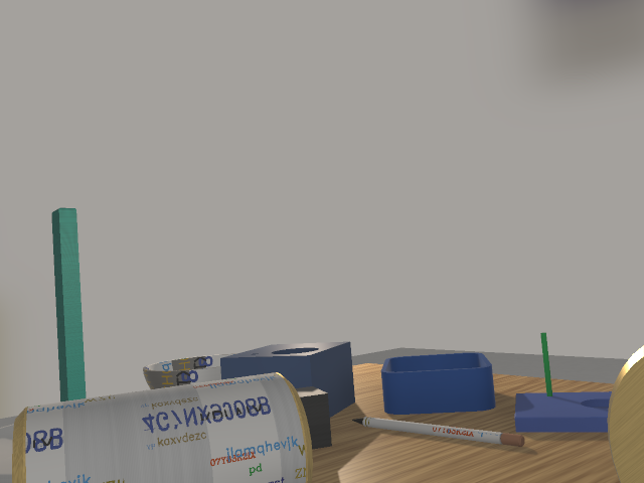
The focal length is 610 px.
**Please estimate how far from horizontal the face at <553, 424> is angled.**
90°

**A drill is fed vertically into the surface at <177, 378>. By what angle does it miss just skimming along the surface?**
13°

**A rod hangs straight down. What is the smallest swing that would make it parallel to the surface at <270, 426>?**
25°

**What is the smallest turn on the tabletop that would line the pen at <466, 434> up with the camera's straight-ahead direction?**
47°

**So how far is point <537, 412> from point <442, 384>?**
8.3 cm

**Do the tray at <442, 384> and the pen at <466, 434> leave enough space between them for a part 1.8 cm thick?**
yep

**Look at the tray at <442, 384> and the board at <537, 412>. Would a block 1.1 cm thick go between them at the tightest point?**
yep

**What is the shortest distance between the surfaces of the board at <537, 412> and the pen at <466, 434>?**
2.6 cm

